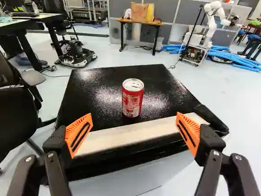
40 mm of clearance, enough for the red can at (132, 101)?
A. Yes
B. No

B

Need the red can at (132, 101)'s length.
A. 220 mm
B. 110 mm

B

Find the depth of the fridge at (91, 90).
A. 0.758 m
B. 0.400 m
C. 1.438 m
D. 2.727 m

B

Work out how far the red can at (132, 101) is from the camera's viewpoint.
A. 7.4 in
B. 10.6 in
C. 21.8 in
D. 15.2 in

B

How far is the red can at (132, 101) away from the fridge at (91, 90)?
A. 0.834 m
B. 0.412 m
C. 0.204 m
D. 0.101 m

C

